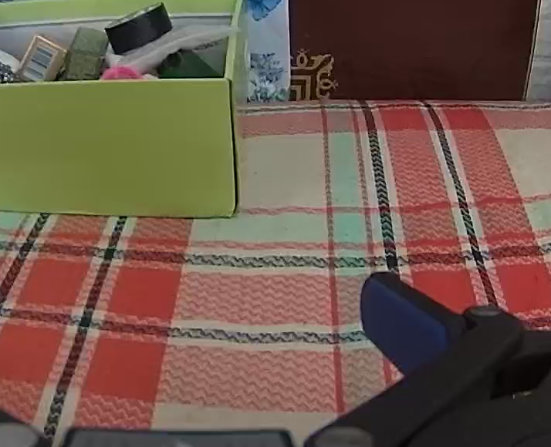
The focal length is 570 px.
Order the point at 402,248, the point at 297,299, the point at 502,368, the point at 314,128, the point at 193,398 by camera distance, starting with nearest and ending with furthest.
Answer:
1. the point at 502,368
2. the point at 193,398
3. the point at 297,299
4. the point at 402,248
5. the point at 314,128

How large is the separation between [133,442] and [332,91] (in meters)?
0.419

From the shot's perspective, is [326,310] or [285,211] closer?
[326,310]

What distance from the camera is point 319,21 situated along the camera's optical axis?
417 millimetres

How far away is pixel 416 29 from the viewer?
1.380ft

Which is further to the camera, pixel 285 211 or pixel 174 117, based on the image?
pixel 285 211

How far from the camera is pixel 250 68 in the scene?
0.437 m

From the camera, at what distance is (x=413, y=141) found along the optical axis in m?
0.387

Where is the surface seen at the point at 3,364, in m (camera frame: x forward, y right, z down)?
(0.243, -0.124, 0.070)

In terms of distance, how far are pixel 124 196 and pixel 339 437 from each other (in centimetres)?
27.3

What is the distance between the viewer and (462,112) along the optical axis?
41.8cm

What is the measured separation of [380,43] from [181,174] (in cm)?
21.2

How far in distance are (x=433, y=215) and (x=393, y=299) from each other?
226mm

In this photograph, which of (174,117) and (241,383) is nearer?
(241,383)

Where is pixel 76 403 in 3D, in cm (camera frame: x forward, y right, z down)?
(23.1, -8.3, 8.1)

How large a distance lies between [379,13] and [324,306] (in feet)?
0.795

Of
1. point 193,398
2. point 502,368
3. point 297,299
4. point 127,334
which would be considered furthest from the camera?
point 297,299

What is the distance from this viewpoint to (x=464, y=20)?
0.416 meters

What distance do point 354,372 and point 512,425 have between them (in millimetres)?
195

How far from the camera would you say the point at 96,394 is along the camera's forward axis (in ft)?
0.776

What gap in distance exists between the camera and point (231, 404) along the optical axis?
9.43 inches

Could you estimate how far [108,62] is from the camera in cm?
34.3

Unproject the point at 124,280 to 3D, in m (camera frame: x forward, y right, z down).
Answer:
(0.293, -0.078, 0.031)
